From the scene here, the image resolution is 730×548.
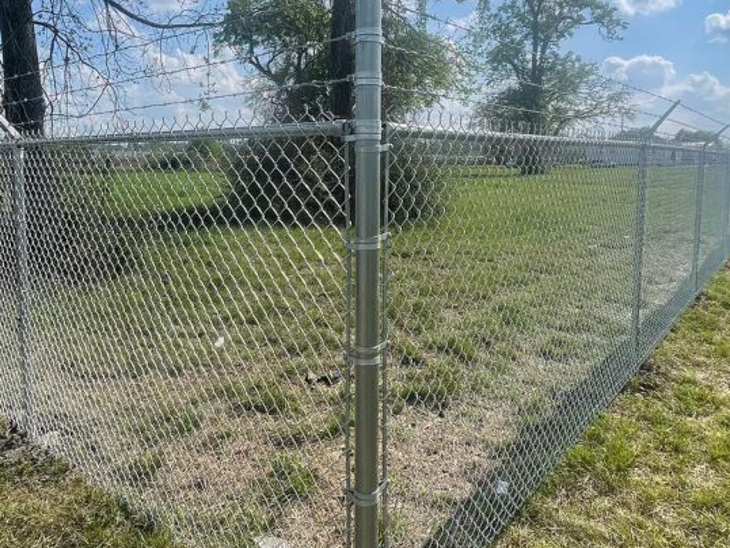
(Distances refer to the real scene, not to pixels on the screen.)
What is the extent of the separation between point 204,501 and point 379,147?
190 cm

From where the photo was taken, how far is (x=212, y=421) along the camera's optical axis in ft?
10.6

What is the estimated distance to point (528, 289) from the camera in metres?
3.53

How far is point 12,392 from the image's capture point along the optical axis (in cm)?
313

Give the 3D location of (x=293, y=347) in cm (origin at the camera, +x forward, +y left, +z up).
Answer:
(441, 56, -54)

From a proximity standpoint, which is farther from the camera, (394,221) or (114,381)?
(114,381)

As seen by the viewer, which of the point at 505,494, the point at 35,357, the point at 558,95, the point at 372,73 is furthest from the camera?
the point at 558,95

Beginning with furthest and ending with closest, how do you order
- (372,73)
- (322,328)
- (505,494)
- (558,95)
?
(322,328) > (558,95) > (505,494) > (372,73)

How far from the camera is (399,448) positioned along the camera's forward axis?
288 centimetres

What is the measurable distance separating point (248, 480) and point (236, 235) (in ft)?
3.73

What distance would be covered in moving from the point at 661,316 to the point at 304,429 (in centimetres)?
297

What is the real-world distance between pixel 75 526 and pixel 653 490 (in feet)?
8.22

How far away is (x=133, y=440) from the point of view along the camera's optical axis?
2.93 metres

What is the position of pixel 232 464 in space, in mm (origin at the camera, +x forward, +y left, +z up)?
(2821, 647, -903)

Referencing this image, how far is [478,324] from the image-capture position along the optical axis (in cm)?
441

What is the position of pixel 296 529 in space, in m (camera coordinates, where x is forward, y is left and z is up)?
(2.36, 0.28, -1.00)

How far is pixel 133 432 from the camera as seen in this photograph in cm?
299

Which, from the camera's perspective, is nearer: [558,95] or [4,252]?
[4,252]

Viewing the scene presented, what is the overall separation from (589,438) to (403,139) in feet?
7.06

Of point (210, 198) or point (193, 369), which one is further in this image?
point (193, 369)

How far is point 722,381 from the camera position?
3.82m

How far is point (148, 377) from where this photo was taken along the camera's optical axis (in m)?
3.38

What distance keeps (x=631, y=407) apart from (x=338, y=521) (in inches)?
77.7
